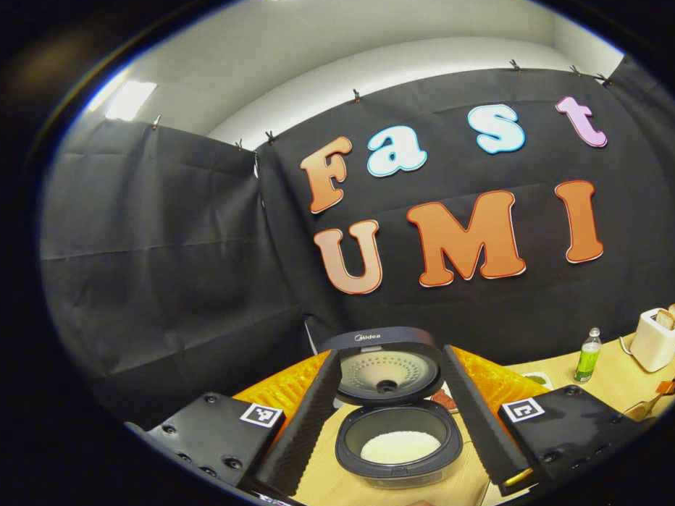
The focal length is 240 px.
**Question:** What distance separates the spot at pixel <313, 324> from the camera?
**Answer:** From where the picture was taken, the spot at pixel <313, 324> is about 1.161 m away.

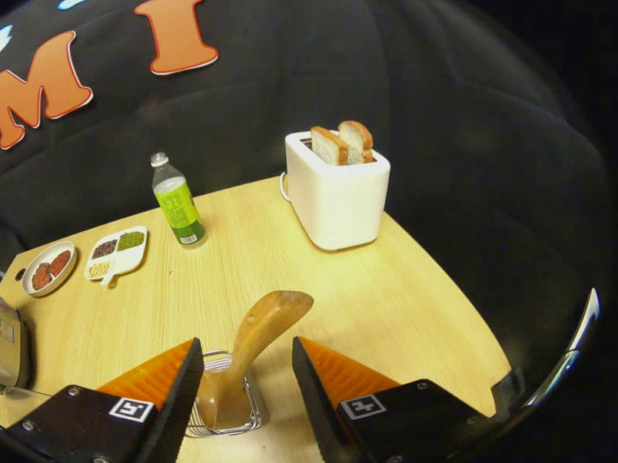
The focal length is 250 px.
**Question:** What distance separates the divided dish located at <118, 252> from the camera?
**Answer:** From where the picture was taken, the divided dish located at <118, 252> is about 0.406 m away.

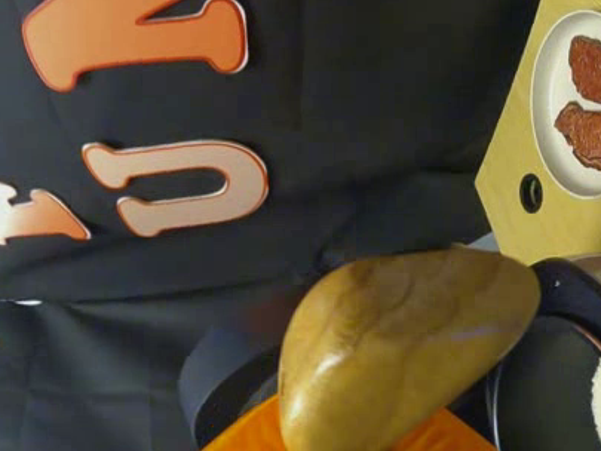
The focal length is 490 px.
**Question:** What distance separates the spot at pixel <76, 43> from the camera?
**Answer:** From where the picture was taken, the spot at pixel <76, 43> is about 0.543 m away.

